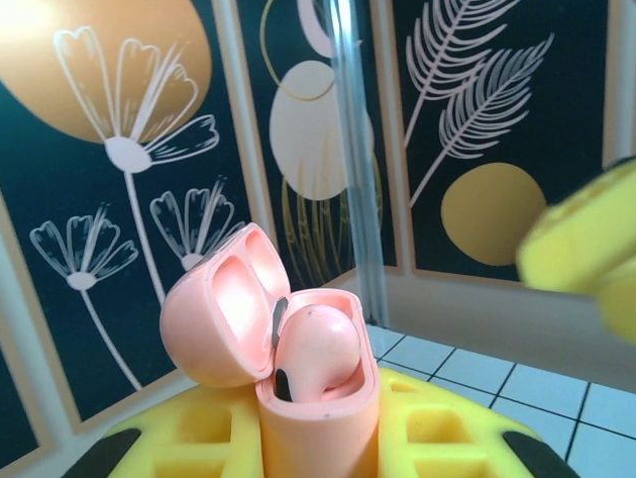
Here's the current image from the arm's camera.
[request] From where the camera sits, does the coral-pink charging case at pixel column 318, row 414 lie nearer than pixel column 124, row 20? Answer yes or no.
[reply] Yes.
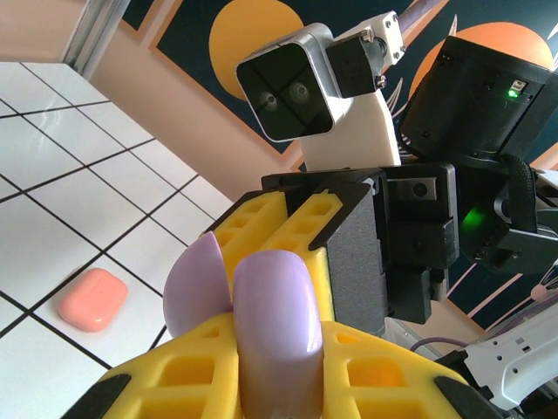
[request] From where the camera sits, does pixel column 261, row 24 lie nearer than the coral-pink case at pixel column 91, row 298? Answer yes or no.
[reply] No.
